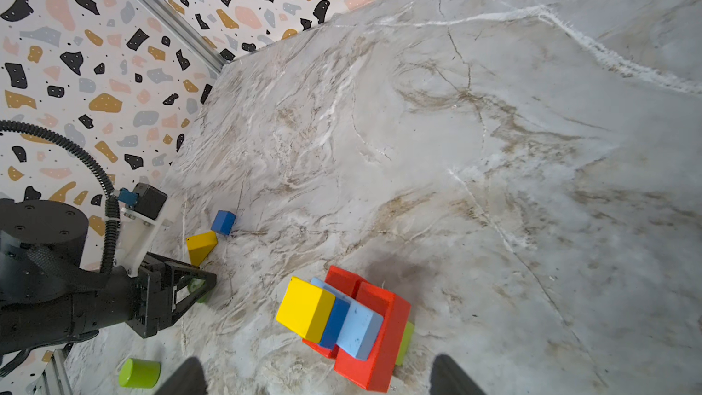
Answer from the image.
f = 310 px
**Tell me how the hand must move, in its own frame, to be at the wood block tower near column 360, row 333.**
2.9 cm to the right, then 7.5 cm down, then 7.8 cm forward

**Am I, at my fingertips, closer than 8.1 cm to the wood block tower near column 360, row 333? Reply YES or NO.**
NO

